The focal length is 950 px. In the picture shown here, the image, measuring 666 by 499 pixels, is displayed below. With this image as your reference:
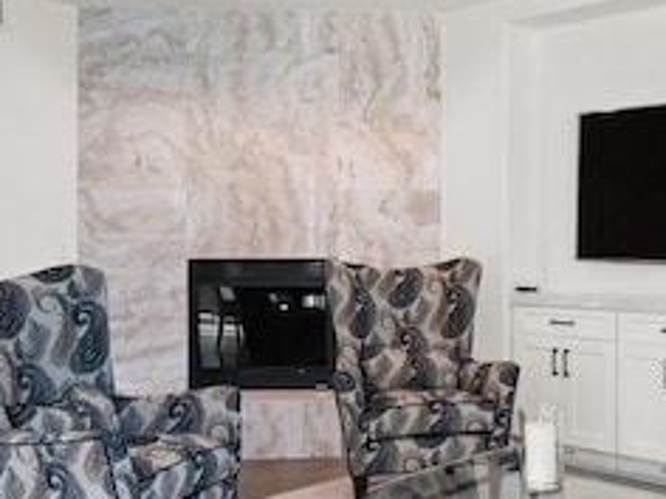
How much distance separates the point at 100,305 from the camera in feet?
12.4

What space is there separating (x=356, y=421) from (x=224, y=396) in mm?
698

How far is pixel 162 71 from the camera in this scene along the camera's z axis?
5.71 meters

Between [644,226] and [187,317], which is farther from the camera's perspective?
[187,317]

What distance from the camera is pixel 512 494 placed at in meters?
3.00

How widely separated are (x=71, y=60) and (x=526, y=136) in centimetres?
261

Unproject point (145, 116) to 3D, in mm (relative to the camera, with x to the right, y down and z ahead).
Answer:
(-1049, -768, 5707)

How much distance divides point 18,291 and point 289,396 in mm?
2148

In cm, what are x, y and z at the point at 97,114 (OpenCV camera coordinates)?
(-130, -77, 568)

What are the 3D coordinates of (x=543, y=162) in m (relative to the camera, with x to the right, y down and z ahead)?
(1.22, -0.51, 5.36)

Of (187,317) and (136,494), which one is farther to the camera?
(187,317)

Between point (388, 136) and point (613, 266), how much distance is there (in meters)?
1.53

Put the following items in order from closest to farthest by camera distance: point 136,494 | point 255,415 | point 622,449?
point 136,494
point 622,449
point 255,415

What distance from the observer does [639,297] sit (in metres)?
4.74

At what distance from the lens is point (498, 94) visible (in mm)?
5264

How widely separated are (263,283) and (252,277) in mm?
73

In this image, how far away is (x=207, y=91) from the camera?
18.7 feet

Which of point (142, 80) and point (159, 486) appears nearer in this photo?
point (159, 486)

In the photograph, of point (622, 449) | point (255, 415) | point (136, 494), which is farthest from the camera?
point (255, 415)

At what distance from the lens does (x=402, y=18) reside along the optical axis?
559cm

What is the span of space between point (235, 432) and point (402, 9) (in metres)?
2.93

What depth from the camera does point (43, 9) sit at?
5577 mm

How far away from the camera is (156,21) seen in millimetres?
5729
